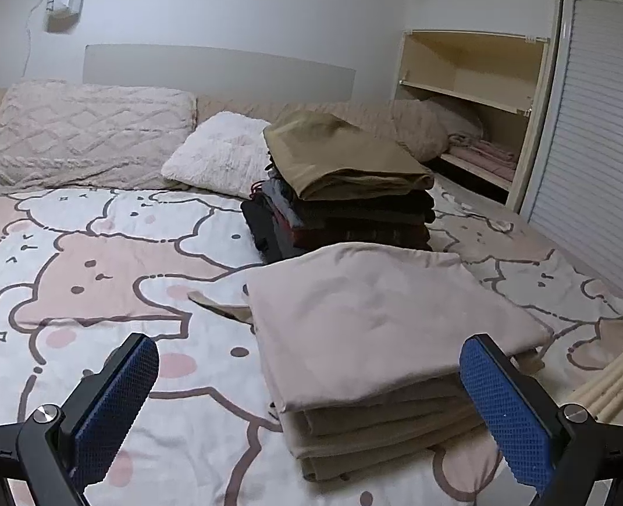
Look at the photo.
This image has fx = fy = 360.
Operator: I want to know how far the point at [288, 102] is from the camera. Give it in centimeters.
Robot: 132.4 cm
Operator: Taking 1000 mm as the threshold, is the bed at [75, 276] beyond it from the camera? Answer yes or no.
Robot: no
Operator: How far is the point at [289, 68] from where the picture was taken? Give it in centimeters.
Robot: 135.9 cm
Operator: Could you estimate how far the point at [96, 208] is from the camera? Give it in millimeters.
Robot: 765 mm
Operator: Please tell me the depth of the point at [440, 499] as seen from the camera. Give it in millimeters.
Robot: 275 mm
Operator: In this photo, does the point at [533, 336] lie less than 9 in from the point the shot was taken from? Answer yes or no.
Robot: no
